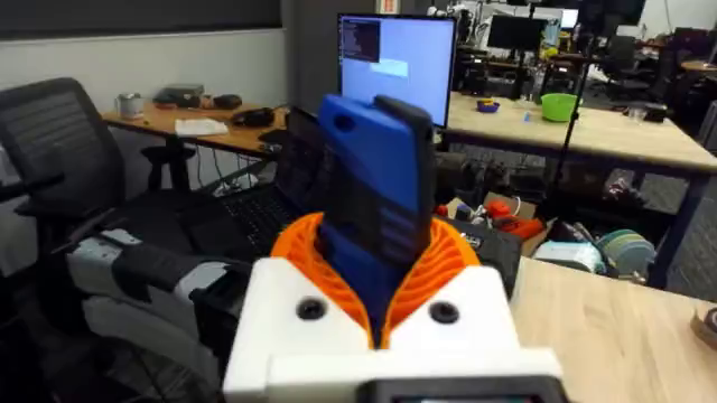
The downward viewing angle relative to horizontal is 24 degrees.
